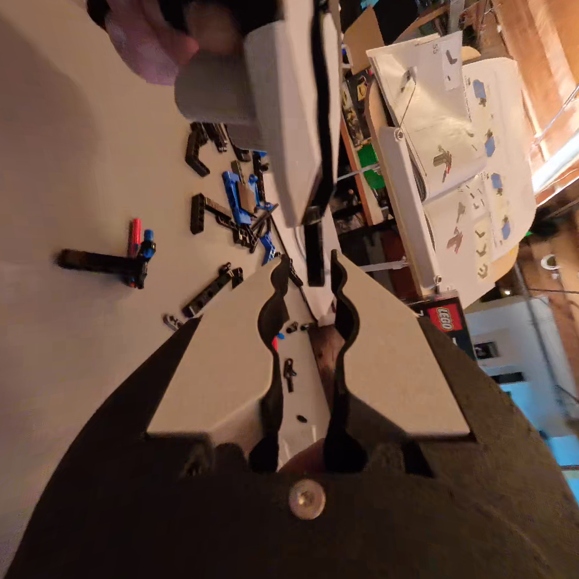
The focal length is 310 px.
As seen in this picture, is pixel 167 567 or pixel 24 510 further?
pixel 24 510

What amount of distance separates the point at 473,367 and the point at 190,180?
267mm

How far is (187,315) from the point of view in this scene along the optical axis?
0.229 metres

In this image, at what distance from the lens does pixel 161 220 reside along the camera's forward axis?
234 mm

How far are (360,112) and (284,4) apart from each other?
6.712 ft

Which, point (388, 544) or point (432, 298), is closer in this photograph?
point (388, 544)

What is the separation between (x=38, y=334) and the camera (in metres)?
0.149

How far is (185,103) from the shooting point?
0.129 metres

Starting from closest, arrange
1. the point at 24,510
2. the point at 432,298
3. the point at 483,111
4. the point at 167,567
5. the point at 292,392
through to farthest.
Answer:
the point at 167,567 < the point at 24,510 < the point at 292,392 < the point at 432,298 < the point at 483,111

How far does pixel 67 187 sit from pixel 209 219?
0.120m

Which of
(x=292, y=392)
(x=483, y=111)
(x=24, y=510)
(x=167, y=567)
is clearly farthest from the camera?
(x=483, y=111)

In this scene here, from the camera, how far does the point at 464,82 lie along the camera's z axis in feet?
1.303

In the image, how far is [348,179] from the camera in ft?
6.899

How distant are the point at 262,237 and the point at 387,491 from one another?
1.075 feet

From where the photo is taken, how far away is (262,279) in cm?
11.3

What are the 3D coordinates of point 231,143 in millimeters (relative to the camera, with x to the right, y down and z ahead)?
(-67, -170, 360)

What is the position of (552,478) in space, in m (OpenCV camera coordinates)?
(0.048, 0.034, 0.053)

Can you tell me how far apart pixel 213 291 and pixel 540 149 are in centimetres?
635.7

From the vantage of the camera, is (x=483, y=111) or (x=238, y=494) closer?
(x=238, y=494)

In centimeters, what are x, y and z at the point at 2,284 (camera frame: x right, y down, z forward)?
(-12.3, -0.3, 14.2)

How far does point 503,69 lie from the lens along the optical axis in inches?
17.42

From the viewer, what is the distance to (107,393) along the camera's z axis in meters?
0.168

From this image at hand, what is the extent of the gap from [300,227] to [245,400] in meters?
0.420
